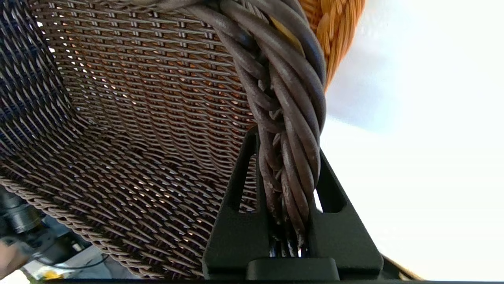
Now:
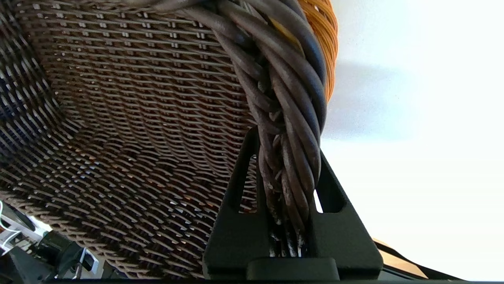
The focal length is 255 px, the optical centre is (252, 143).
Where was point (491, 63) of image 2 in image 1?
[486, 79]
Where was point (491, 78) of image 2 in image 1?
[482, 94]
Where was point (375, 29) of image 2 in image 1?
[395, 22]
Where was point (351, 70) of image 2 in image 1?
[363, 55]
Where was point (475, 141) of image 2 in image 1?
[452, 149]
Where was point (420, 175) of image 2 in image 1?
[396, 170]
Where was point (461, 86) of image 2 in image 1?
[455, 94]
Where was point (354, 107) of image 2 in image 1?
[356, 92]
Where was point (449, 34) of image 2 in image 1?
[458, 43]
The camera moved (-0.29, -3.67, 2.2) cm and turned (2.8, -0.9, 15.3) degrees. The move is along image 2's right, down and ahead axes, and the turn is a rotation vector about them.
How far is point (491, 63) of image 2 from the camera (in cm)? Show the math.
Match in image 1: (486, 79)
Lens distortion: small
Corrected for the turn = (486, 79) rotated by (-2.8, 0.9, -15.3) degrees = (466, 32)
Disparity in y = 32 - 63 = -31 px
Pixels from centre = 32 - 143 = -111 px
Depth = (focal length × move down - pixels from centre × move ahead) / disparity = (255 × (-3.67) - (-111) × 2.2) / (-31) = (-935.85 - (-244.2)) / (-31) = -691.65 / (-31) = 22.3 cm
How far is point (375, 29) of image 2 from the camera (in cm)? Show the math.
Match in image 1: (395, 22)
Lens distortion: small
Corrected for the turn = (395, 22) rotated by (-2.8, 0.9, -15.3) degrees = (362, 3)
Disparity in y = 3 - 29 = -26 px
Pixels from centre = 3 - 143 = -140 px
Depth = (focal length × move down - pixels from centre × move ahead) / disparity = (255 × (-3.67) - (-140) × 2.2) / (-26) = (-935.85 - (-308)) / (-26) = -627.85 / (-26) = 24.1 cm
